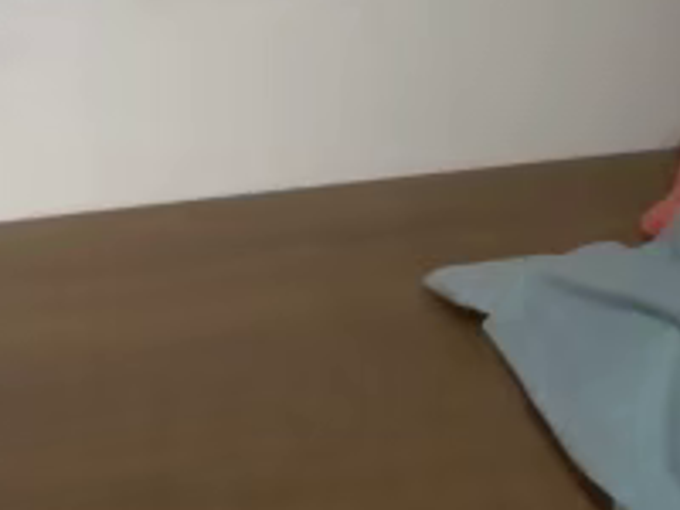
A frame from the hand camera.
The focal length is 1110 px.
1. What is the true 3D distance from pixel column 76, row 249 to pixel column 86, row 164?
57 mm.
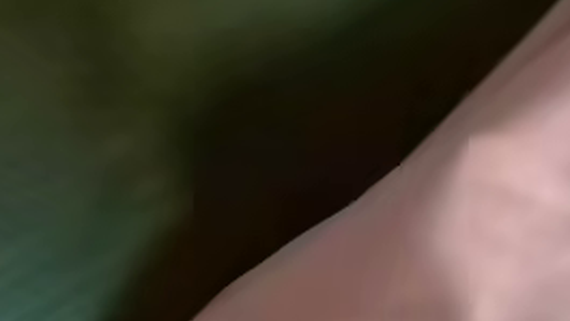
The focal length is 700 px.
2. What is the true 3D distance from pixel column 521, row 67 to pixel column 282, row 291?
66 mm.
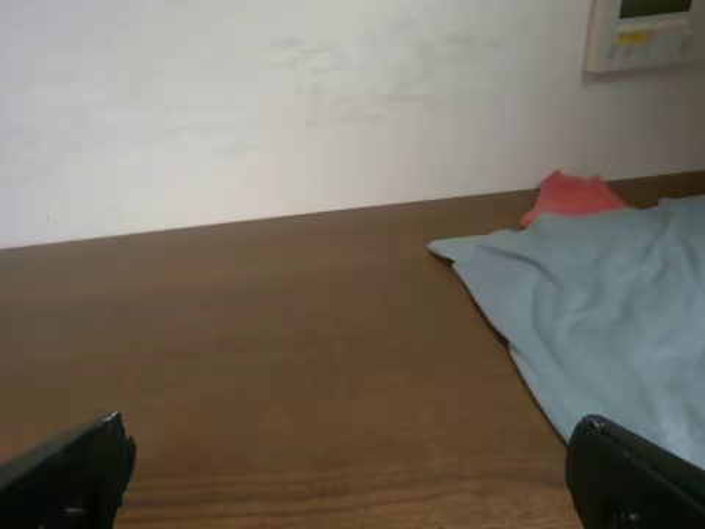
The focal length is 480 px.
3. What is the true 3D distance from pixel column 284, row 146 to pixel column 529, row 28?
314 mm.
